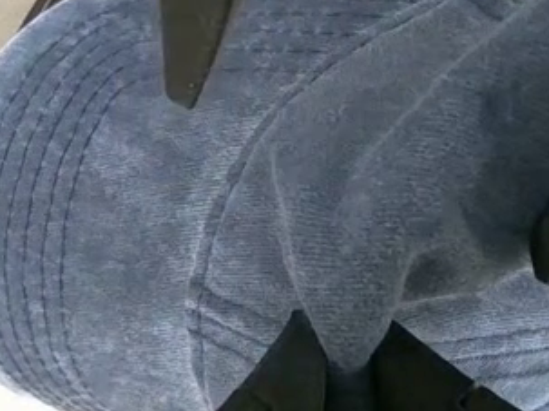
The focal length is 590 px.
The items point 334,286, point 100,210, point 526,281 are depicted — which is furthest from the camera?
point 100,210

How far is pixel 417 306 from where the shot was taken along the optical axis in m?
0.11

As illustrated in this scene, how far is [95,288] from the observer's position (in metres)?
0.14

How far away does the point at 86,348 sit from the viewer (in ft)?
0.48

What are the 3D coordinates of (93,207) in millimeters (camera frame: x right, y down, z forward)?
(-43, 1, 143)

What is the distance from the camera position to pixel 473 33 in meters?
0.10

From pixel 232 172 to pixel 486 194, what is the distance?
0.181 feet

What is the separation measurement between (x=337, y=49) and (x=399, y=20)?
0.046 ft

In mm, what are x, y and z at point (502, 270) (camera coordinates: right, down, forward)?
(38, 11, 97)

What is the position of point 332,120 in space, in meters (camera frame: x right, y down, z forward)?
(0.011, -0.015, 0.108)

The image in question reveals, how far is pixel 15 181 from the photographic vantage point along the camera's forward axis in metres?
0.15

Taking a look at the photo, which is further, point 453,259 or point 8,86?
point 8,86

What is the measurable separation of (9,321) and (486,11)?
133 millimetres

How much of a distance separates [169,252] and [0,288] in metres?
0.05

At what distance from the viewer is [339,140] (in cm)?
10.4

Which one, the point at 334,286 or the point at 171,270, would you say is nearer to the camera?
the point at 334,286

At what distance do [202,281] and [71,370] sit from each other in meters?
0.05

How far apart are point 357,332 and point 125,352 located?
0.07 metres

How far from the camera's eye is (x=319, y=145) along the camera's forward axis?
0.345 feet

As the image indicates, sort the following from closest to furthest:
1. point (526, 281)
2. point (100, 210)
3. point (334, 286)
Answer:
point (334, 286), point (526, 281), point (100, 210)

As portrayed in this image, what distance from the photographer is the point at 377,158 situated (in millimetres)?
96

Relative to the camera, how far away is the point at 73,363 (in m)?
0.15
